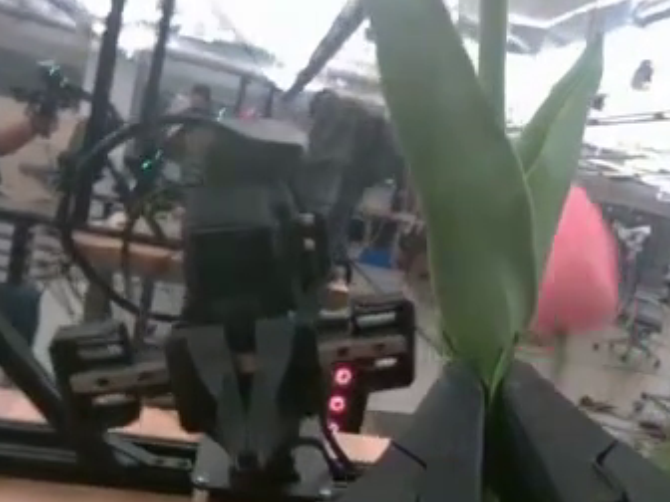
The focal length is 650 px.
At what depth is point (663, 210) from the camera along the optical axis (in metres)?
3.94

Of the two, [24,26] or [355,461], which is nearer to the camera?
[355,461]

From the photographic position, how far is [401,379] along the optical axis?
35.4 cm

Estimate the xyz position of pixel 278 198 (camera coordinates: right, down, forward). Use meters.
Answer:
(-0.029, -0.028, 0.362)

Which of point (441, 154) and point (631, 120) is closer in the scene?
point (441, 154)

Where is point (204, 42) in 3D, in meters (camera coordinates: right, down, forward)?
(-0.630, -1.030, 3.390)

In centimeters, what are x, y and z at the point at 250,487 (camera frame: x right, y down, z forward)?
(-7.3, 20.9, 57.6)

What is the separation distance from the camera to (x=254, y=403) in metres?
0.29

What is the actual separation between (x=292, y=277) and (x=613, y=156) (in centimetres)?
428.4

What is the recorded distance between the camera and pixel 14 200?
73.55 inches

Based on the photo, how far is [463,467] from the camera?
2.61 inches

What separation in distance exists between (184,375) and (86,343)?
54 mm

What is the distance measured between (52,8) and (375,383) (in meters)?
3.67

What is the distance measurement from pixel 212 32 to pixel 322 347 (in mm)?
3305

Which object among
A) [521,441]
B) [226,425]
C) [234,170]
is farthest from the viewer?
[234,170]

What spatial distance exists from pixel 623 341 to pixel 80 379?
417.4 centimetres

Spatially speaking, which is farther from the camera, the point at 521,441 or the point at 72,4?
the point at 72,4

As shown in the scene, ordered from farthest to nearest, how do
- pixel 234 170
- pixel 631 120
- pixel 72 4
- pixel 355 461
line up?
1. pixel 631 120
2. pixel 72 4
3. pixel 355 461
4. pixel 234 170

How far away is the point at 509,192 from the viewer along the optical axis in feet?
0.33

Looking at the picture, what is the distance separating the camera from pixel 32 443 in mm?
584

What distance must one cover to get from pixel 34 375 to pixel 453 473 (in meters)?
0.56

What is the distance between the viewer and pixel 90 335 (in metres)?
0.34

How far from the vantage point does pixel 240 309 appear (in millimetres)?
344
